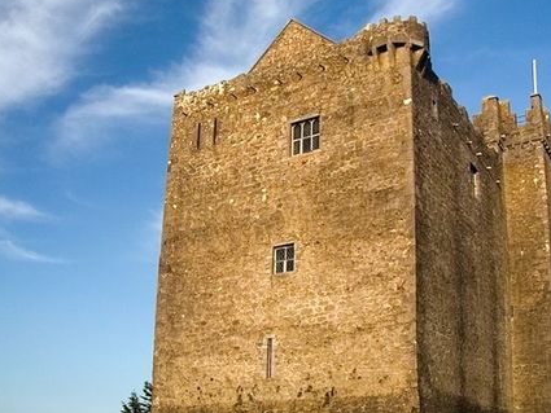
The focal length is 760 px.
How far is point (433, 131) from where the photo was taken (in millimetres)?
21059

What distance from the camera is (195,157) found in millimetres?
23667

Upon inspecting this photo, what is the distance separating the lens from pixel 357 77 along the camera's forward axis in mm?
21002

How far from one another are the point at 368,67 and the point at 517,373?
11.0 meters

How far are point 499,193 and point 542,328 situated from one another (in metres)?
4.70

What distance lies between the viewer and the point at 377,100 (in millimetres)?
20342

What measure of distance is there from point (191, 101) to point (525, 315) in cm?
1284

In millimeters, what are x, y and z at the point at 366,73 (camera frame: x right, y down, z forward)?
(2490, -3672, 20871)

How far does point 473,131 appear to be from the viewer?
25.2m

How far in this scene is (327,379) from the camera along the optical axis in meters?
18.7

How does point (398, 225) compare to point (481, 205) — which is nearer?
point (398, 225)

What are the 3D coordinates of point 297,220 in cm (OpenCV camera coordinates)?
(60, 39, 2059)

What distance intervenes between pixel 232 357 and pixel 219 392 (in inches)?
39.1

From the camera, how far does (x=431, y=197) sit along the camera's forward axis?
65.8 ft

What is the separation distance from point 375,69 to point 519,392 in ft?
36.8

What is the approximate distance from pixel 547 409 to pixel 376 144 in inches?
398

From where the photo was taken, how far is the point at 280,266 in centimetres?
2059

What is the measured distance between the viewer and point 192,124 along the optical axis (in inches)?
952

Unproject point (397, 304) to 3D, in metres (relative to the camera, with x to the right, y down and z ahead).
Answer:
(2.90, 2.35, 18.19)

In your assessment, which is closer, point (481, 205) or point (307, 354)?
point (307, 354)
